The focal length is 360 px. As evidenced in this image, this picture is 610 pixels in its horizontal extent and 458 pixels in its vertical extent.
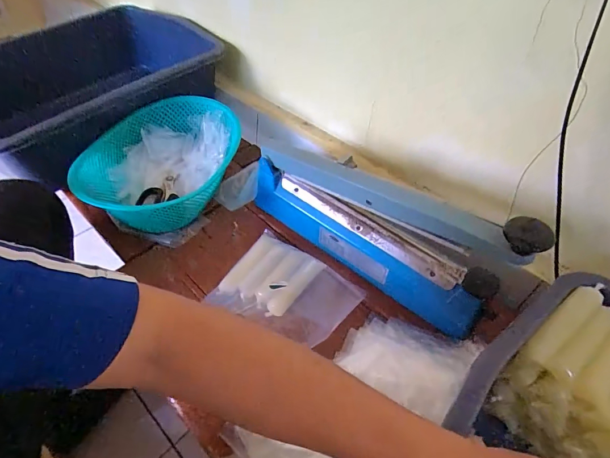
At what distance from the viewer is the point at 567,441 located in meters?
0.369

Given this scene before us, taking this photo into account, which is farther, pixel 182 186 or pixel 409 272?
pixel 182 186

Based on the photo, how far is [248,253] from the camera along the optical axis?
57.1cm

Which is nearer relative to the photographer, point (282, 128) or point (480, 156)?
point (480, 156)

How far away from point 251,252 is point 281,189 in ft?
0.368

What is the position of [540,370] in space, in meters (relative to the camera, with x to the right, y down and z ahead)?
(0.234, 0.141, 0.363)

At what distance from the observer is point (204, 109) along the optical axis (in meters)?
0.702

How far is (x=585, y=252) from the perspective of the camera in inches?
19.50

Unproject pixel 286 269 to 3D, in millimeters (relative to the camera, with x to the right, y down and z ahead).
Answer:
(-28, 60, 545)

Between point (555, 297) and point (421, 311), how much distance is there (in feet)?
0.559

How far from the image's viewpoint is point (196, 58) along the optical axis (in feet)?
2.553

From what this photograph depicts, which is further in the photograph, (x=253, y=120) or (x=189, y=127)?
(x=253, y=120)

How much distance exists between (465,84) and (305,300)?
0.407 metres

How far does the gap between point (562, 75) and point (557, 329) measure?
273 mm

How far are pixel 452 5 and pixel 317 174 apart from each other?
259 millimetres

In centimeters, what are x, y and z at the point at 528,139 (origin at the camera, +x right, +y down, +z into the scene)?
(28.7, -11.5, 46.8)

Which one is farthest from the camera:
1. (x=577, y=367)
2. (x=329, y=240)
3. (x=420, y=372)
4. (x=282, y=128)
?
(x=282, y=128)

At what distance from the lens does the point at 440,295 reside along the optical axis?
485mm

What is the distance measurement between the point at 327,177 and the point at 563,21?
0.314 meters

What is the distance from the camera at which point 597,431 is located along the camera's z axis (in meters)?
0.338

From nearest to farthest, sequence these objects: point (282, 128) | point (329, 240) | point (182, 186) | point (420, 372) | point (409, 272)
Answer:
point (420, 372) < point (409, 272) < point (329, 240) < point (182, 186) < point (282, 128)

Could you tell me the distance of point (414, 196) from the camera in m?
0.453

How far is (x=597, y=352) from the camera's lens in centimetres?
36.0
